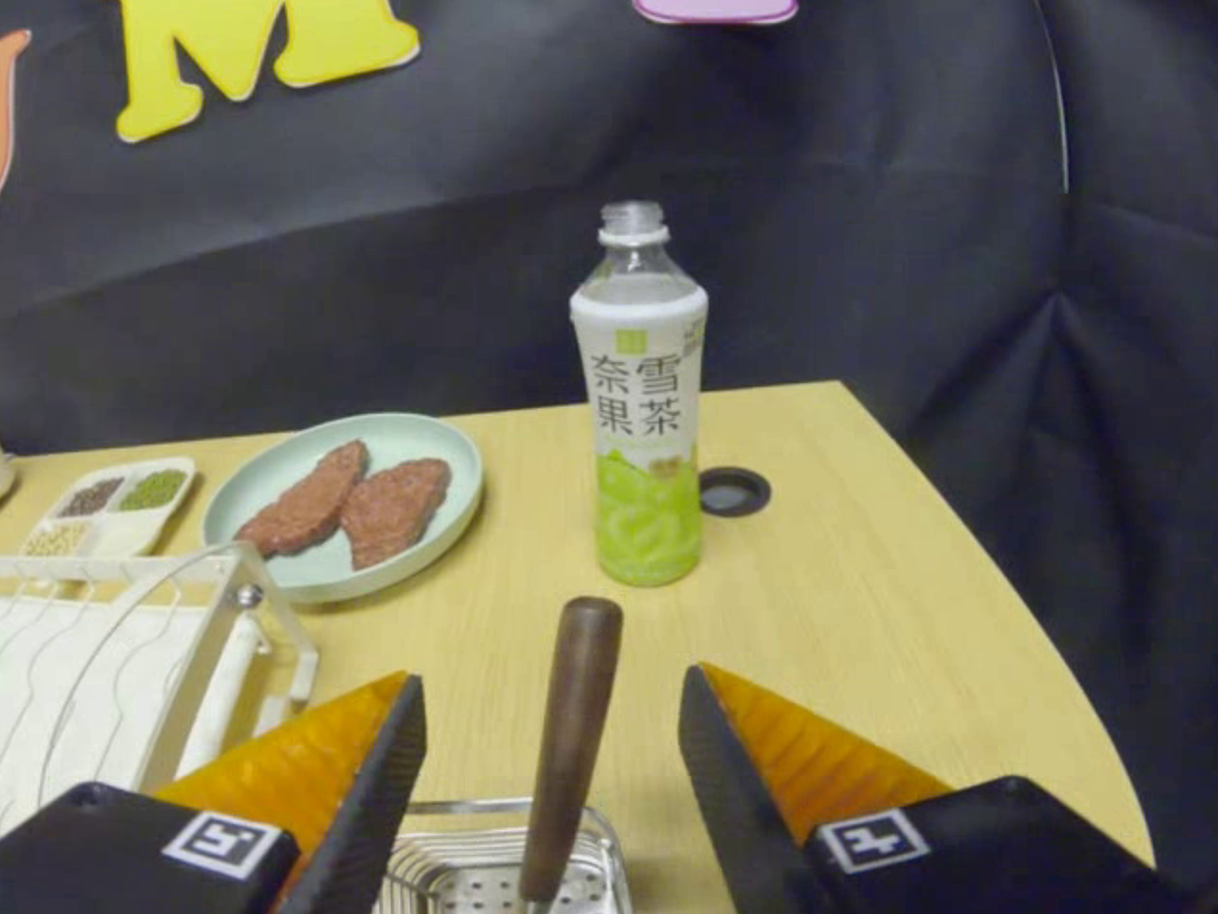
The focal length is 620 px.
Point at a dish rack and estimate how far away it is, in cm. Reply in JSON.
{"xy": [90, 675], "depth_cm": 24.8}
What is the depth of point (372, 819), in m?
0.09
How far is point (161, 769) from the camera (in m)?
0.15
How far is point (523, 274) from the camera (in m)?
0.57
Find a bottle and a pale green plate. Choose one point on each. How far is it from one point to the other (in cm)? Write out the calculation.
Bottle: at (636, 301), depth: about 23.4 cm
Pale green plate: at (406, 435), depth: about 47.3 cm
Offset in the image plane: about 15.9 cm
Depth offset = 47.3 - 23.4 = 23.9 cm
Total distance = sqrt(offset in the image plane^2 + depth offset^2) = sqrt(15.9^2 + 23.9^2) = 28.7 cm
